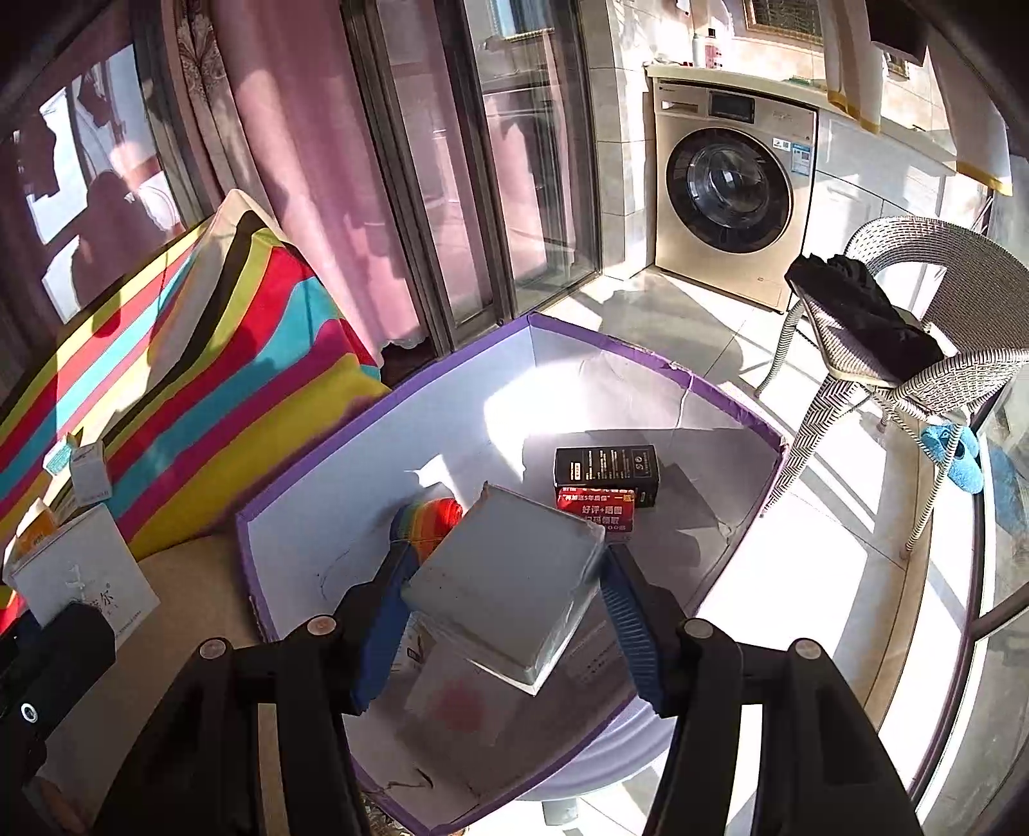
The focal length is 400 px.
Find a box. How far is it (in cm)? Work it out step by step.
Position in the image: (630, 468)
Edges: (554, 475), (658, 475)
Apparent span = 658 - 554 = 104 px
Physical span ≈ 8.2 cm
Depth = focal length * physical span / apparent span = 400 * 8.2 / 104 = 31.5 cm
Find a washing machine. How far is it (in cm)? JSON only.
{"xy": [734, 152], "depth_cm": 87.9}
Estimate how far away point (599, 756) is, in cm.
18.5
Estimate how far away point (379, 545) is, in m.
0.32
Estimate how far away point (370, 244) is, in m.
0.91
